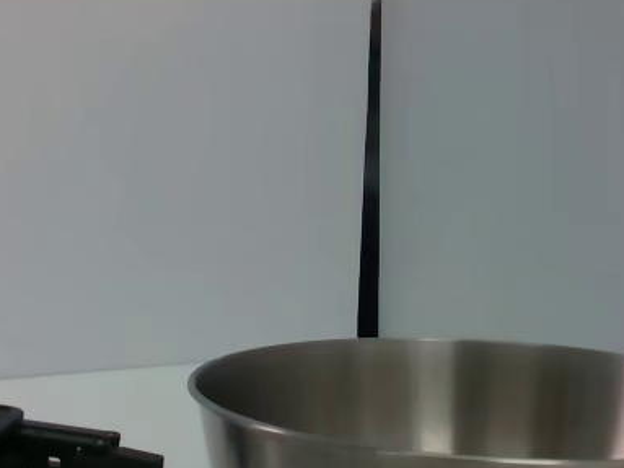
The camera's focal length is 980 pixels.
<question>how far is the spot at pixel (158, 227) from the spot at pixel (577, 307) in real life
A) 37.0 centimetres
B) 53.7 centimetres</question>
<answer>A</answer>
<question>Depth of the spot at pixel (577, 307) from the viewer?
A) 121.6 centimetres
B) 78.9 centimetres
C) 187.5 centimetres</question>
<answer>B</answer>
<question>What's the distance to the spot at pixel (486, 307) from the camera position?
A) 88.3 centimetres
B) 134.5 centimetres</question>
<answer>A</answer>
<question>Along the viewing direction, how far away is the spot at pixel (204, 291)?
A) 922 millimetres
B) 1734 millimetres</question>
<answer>A</answer>
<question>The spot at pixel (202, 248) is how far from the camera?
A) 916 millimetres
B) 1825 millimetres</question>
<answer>A</answer>
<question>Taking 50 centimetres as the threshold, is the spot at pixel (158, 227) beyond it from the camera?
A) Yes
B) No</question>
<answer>A</answer>
